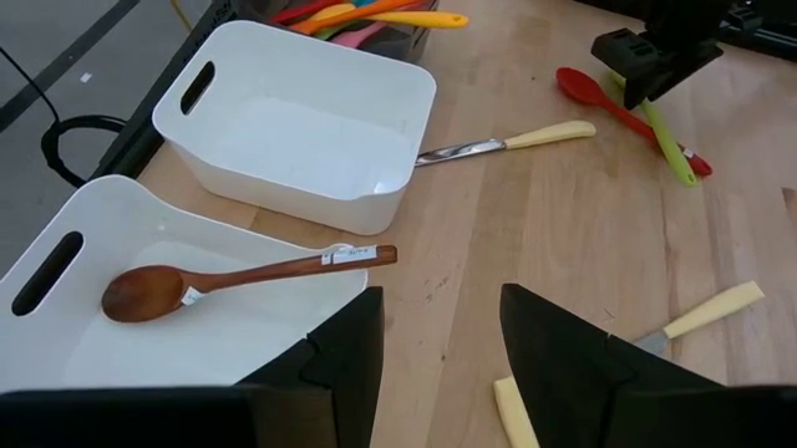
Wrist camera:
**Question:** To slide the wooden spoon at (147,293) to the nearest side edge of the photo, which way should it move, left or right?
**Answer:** left

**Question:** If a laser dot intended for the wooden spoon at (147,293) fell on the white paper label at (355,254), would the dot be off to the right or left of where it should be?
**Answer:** right

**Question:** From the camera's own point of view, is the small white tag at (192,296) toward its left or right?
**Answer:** left

